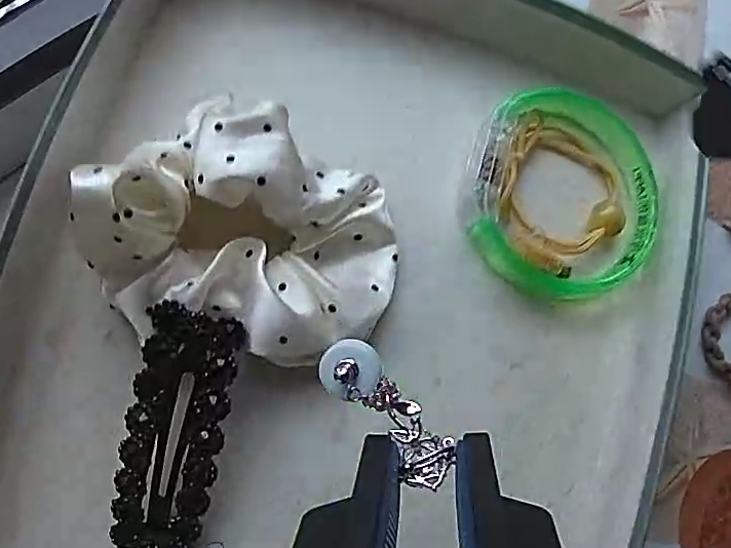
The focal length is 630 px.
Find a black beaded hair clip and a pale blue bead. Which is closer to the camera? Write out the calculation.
Black beaded hair clip: pixel (177, 432), depth ≈ 16.8 cm
Pale blue bead: pixel (392, 412), depth ≈ 13.4 cm
Comparison: 13.4 < 16.8
Answer: pale blue bead
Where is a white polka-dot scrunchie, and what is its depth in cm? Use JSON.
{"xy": [238, 227], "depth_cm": 18.3}
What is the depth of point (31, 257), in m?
0.172
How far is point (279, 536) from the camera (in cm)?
18.8
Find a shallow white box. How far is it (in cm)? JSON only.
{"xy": [320, 42], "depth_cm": 22.0}
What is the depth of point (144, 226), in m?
0.158
